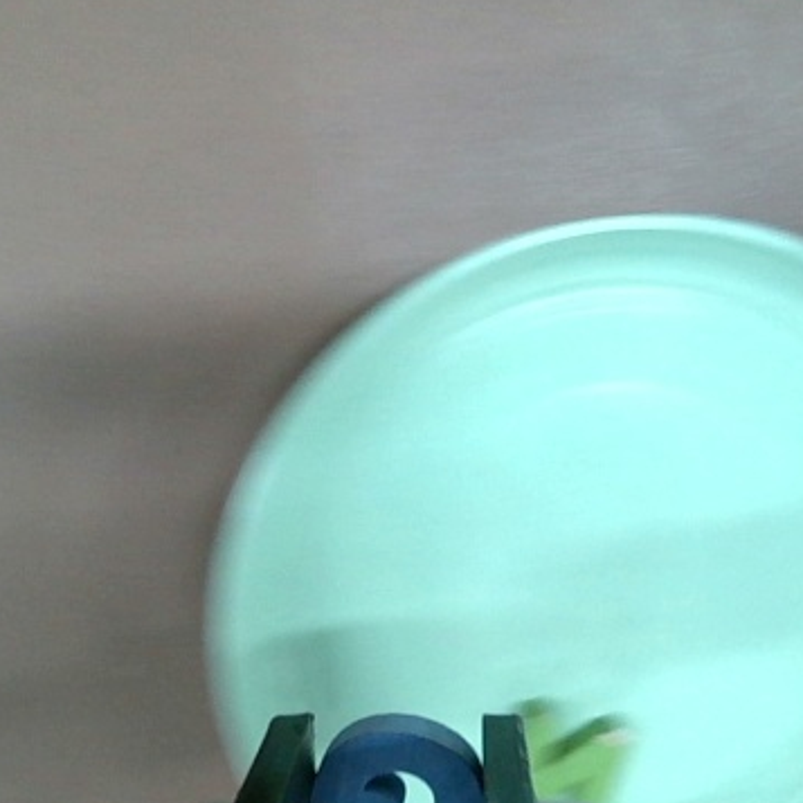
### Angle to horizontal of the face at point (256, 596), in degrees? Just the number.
41

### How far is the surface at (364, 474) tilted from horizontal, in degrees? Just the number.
17

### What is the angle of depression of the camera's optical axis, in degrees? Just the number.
82

